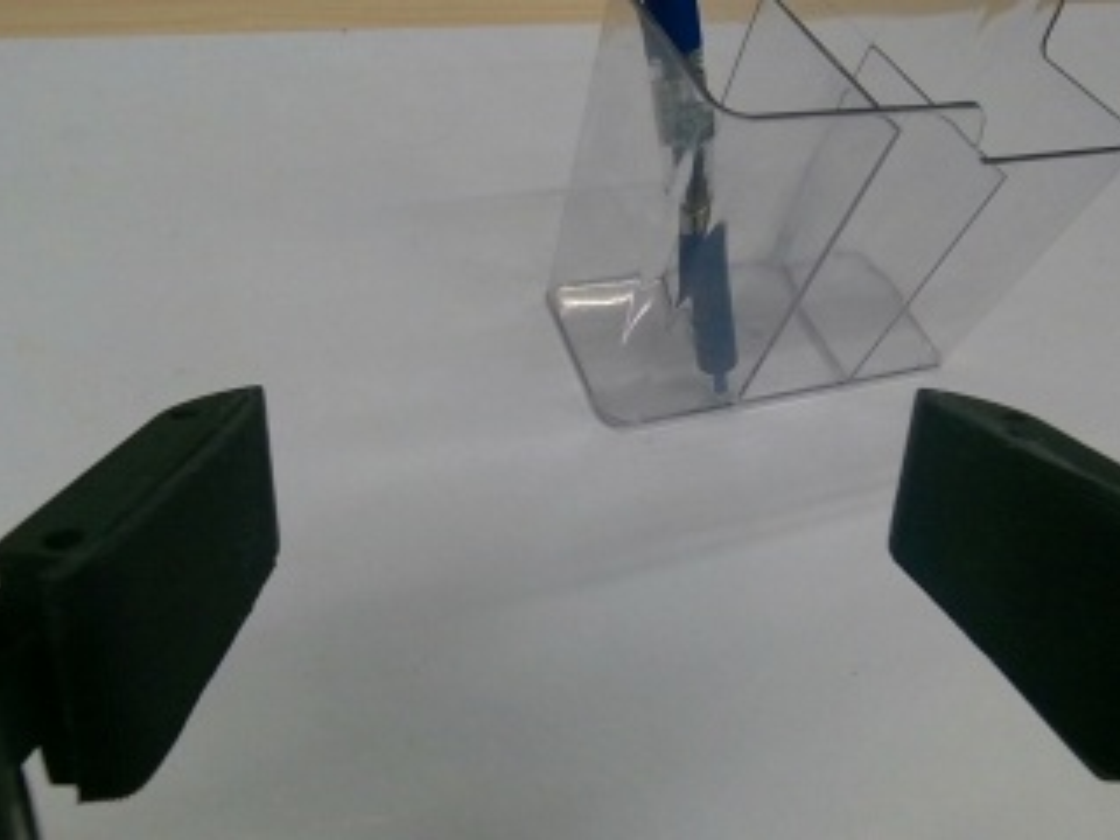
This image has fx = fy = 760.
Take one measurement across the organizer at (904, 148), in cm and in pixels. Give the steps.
True size ~ 13.4 cm
Edge pixels: (565, 213), (1076, 213)
Size in pixels = 1076 - 565 = 511 px
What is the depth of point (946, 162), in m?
0.164
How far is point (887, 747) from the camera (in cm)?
17.9
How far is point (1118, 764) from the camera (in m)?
0.071
